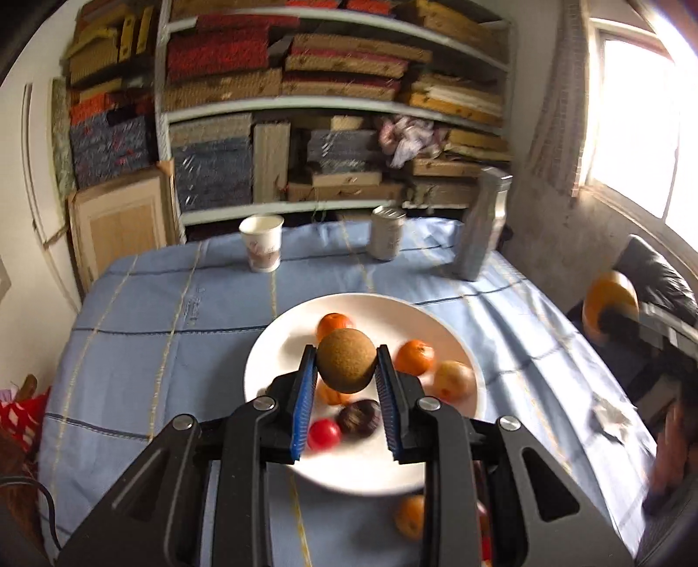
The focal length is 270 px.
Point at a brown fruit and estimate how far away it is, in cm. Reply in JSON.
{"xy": [346, 360], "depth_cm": 10.7}
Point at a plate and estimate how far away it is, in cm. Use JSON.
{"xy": [279, 349], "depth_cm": 30.4}
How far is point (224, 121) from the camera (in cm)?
94.7
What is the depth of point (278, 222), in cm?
43.9
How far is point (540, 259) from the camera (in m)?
1.316
